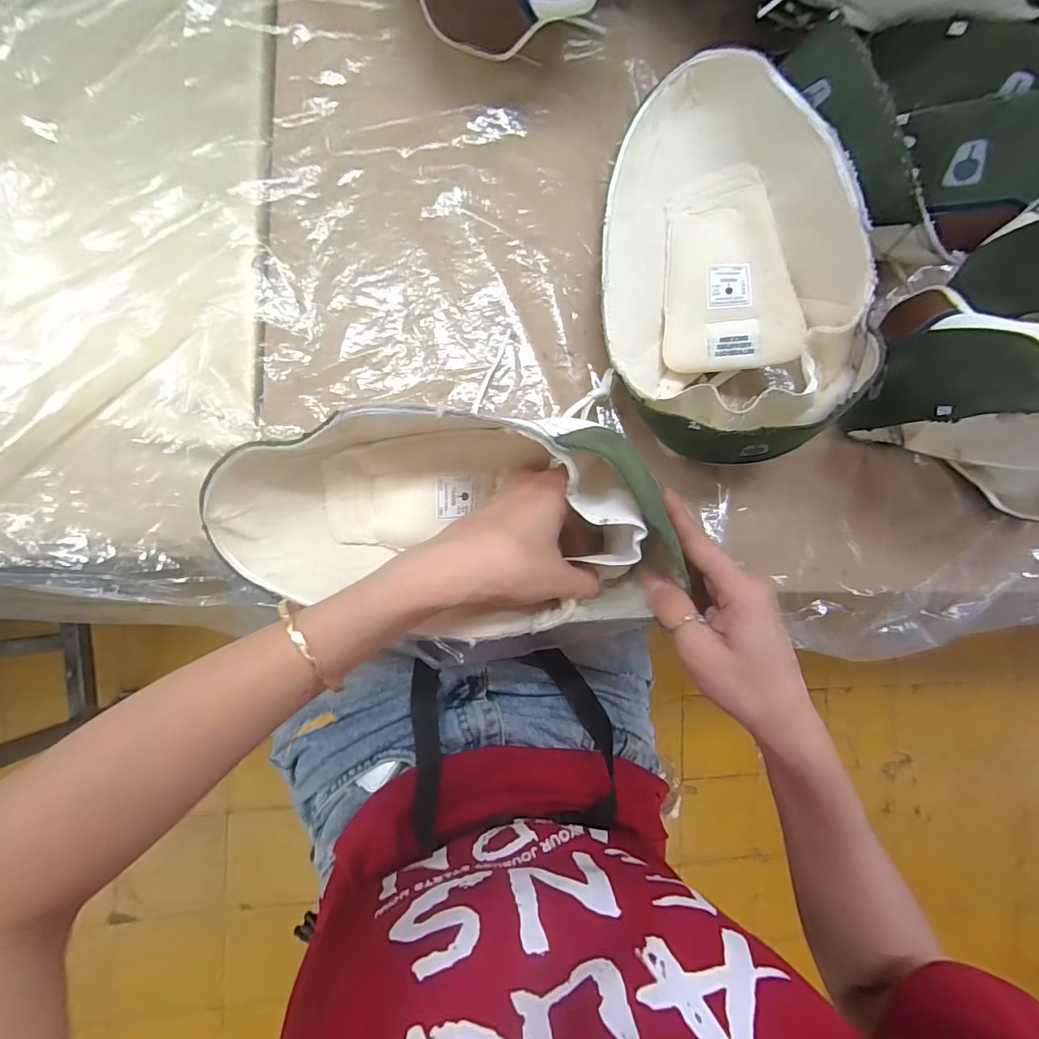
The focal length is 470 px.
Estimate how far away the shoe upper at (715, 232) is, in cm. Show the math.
Edges: (715, 49), (750, 464)
Actual size: about 26.4 cm
Size in the image = sqrt((750 - 715)^2 + (464 - 49)^2) = 416 px
Depth = focal length * actual size / size in the image = 470 * 26.4 / 416 = 29.8 cm
